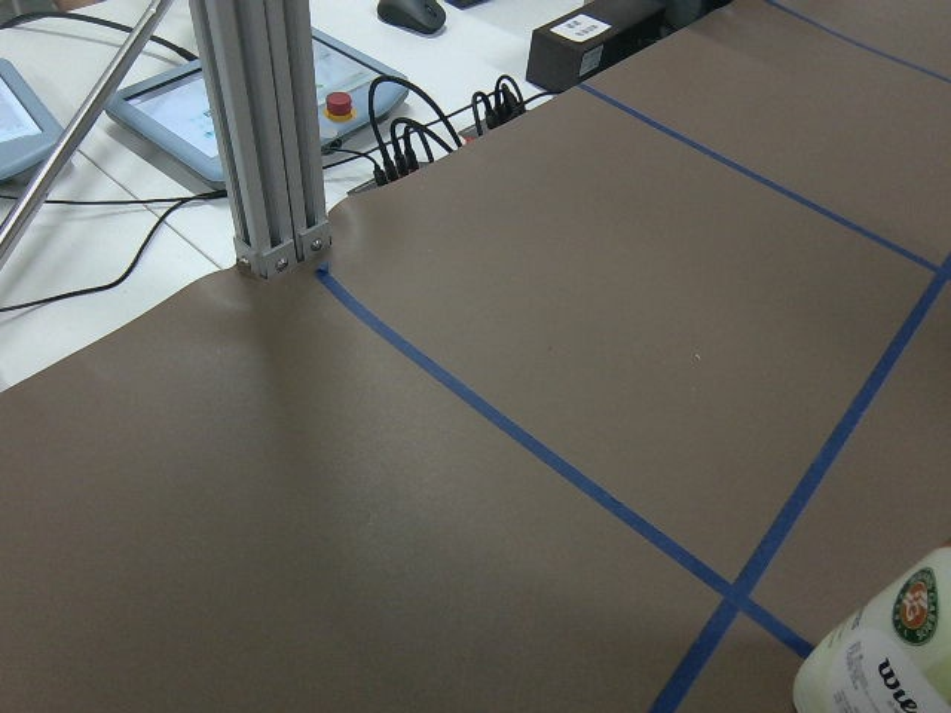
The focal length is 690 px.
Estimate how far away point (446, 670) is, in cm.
34.8
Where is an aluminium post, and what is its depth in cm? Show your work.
Position in the image: (275, 134)
Endpoints: (215, 140), (320, 130)
Size in the image = √((320 - 215)² + (140 - 130)²) = 105 px
Real size ≈ 7.2 cm
Distance = focal length · real size / size in the image = 690 · 7.2 / 105 = 47.3 cm
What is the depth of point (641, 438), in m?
0.453
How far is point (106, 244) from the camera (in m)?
0.656
